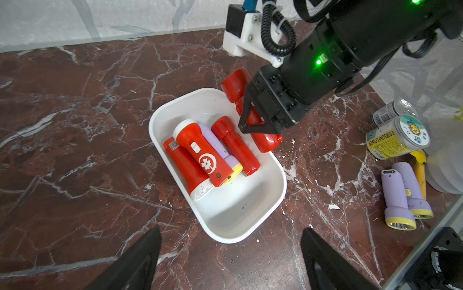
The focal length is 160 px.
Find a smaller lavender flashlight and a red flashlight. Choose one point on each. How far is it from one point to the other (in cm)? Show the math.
Smaller lavender flashlight: pixel (399, 216), depth ≈ 33.6 cm
Red flashlight: pixel (188, 137), depth ≈ 27.2 cm
Offset across the image ≈ 44.7 cm
Depth offset = 33.6 - 27.2 = 6.4 cm
Total distance = √(offset across the image² + depth offset²) = √(44.7² + 6.4²) = 45.2 cm
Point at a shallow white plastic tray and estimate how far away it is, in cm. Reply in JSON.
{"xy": [238, 204], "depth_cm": 31.3}
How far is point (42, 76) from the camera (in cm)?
32.8
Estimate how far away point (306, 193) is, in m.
0.355
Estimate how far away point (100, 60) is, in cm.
37.0
